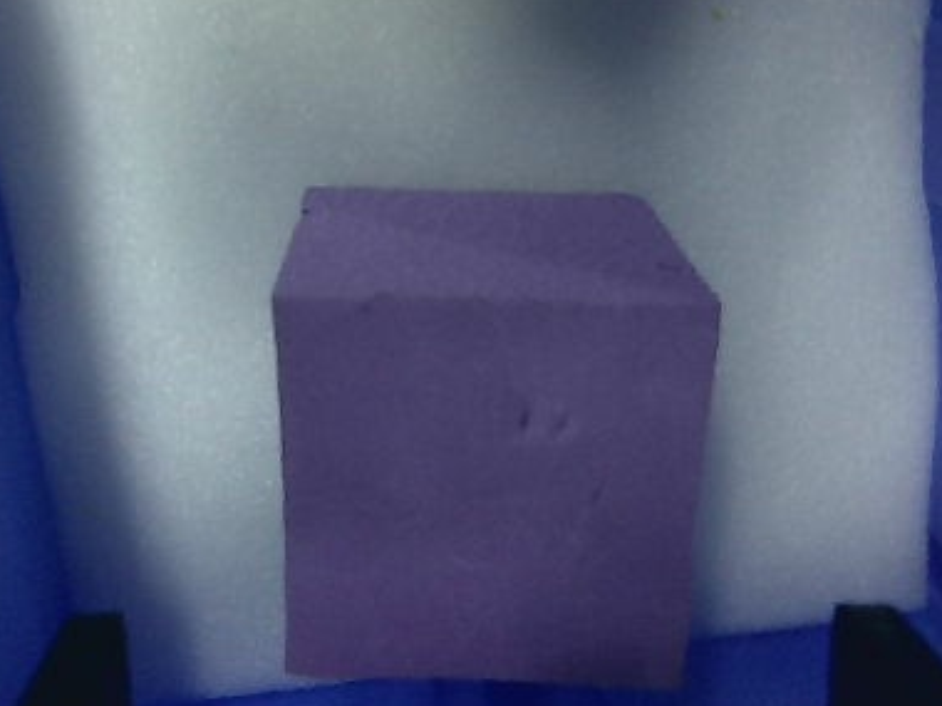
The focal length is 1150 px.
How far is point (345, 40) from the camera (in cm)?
19.9
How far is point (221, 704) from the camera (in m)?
0.237
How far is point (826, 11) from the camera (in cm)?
19.8
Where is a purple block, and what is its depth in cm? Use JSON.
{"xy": [499, 357], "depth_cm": 15.2}
